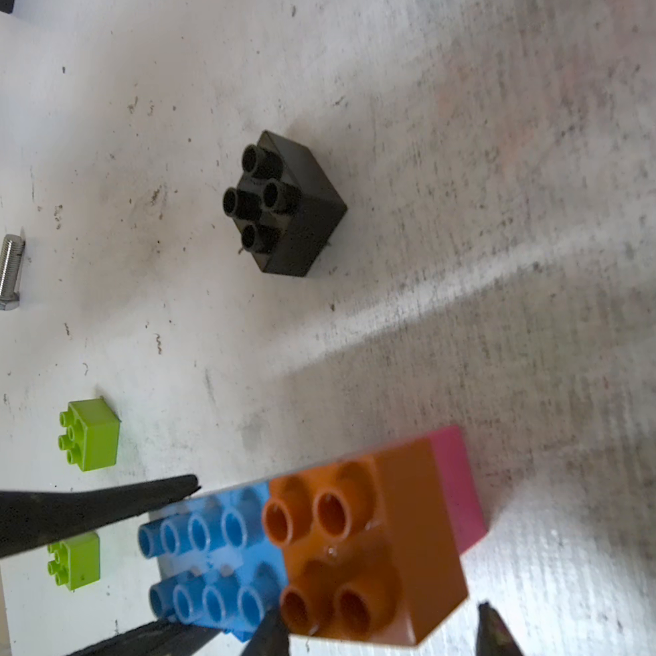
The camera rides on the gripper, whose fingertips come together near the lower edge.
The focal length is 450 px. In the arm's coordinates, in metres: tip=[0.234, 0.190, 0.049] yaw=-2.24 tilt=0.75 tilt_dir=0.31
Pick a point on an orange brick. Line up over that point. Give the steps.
Orange brick: pixel (357, 515)
Where the gripper would land: (485, 558)
Offset right in the image ≈ -0.003 m
Offset up in the image ≈ 0.026 m
Image right, in the arm's axes = (cos(yaw), sin(yaw)) = (cos(-2.24), sin(-2.24)) = (-0.620, -0.784)
Image up, in the arm's axes = (-sin(yaw), cos(yaw)) = (0.784, -0.620)
Move = offset right × image right + offset up × image up = -0.003 × (-0.620, -0.784) + 0.026 × (0.784, -0.620) = (0.022, -0.014) m
New position = tip + move = (0.234, 0.190) + (0.022, -0.014) = (0.256, 0.176) m
Distance to move = √(0.022² + (-0.014)²) = 0.026 m
Already lined up (within 0.02 m)? 0.026 ≥ 0.02, so no
